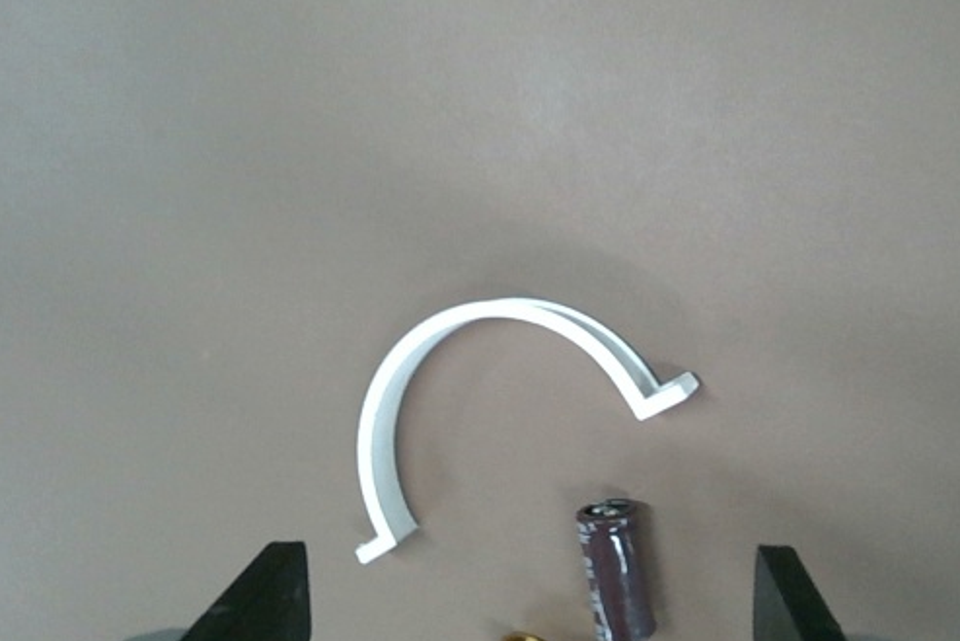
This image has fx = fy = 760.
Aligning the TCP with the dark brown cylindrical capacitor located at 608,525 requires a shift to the right.
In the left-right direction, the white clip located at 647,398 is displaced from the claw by 0.041 m to the right.
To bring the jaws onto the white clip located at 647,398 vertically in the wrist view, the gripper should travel 0.003 m up.
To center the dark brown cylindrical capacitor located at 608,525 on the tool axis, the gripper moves 0.024 m to the right and 0.058 m down.
